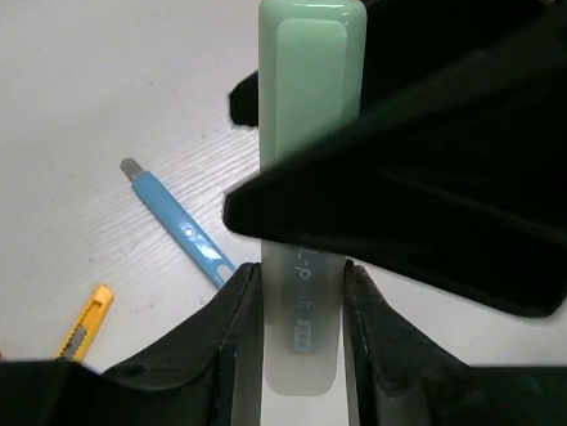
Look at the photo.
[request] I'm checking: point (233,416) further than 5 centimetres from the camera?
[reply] yep
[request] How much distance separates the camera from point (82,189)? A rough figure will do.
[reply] 38 centimetres
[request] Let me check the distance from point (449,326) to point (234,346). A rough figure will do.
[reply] 34 centimetres
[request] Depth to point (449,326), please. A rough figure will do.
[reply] 39 centimetres
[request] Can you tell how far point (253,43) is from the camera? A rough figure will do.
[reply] 43 centimetres
